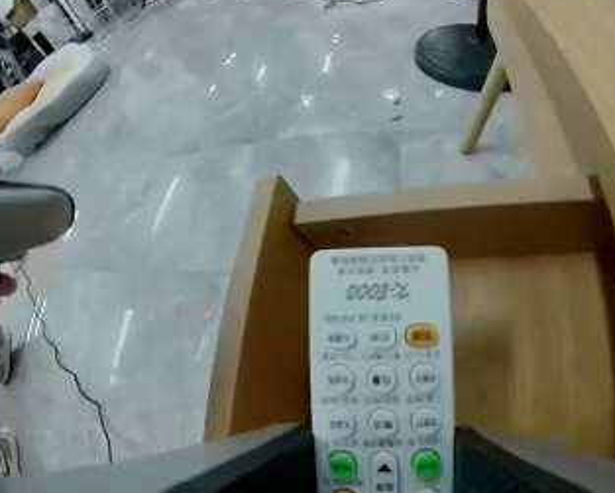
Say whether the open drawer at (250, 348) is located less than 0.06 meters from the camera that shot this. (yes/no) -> no
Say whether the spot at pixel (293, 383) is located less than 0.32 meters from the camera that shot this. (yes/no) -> yes
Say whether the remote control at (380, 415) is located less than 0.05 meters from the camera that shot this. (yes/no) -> no
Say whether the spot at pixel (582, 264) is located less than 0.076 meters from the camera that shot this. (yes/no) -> no
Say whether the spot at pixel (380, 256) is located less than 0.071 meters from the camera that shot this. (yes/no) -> no
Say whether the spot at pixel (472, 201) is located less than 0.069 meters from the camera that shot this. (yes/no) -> no
